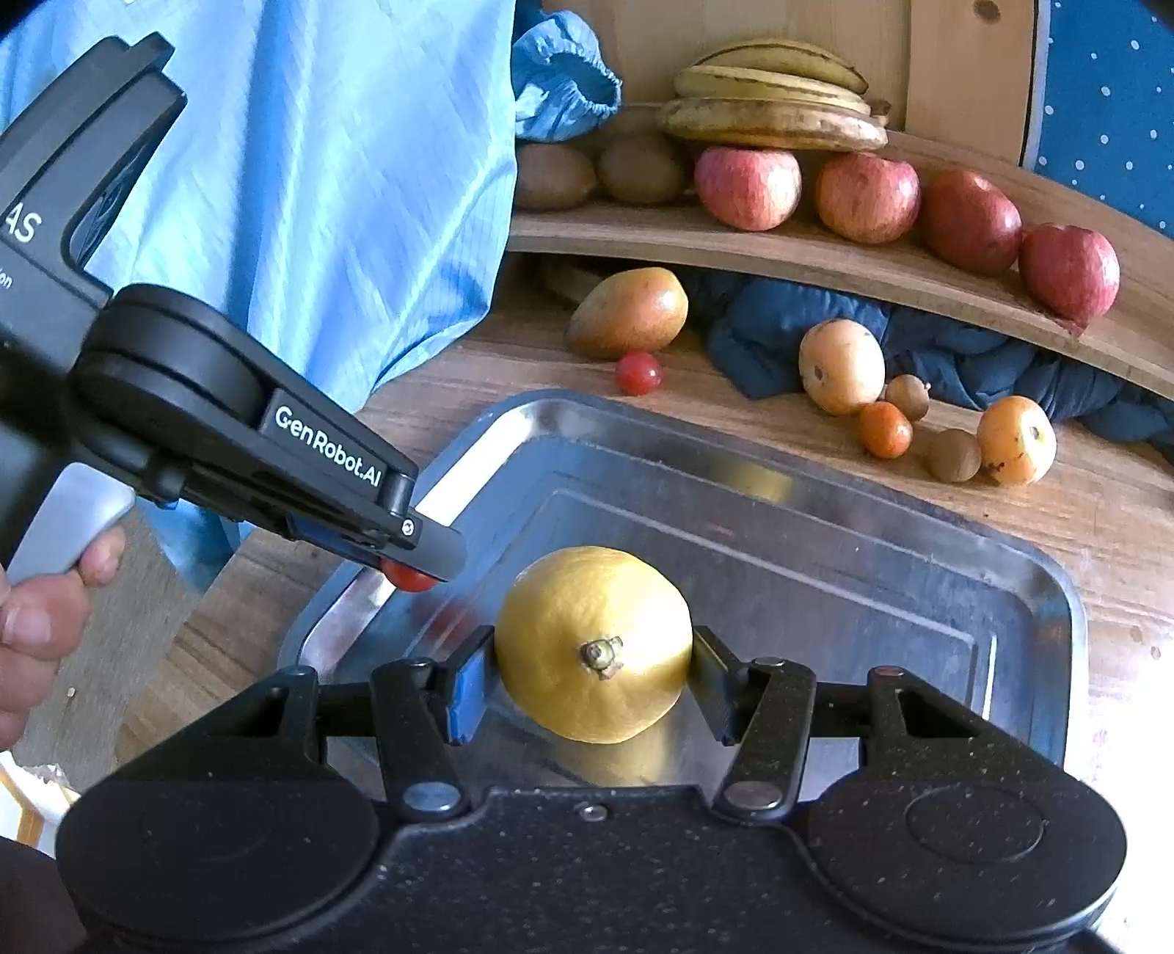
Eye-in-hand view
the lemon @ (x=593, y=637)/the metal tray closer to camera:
the lemon
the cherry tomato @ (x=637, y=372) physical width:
2.5 cm
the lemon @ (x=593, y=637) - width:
4.7 cm
